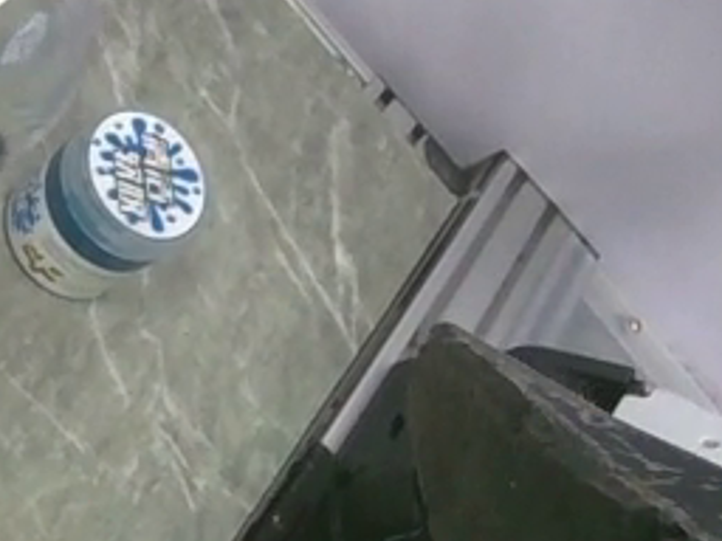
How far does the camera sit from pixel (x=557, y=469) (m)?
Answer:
It's roughly 0.106 meters from the lens.
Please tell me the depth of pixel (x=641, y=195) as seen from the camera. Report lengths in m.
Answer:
It's about 0.781 meters away.
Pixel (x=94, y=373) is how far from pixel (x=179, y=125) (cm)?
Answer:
Just about 15.2 centimeters.
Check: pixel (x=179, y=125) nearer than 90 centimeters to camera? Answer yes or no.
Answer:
Yes.
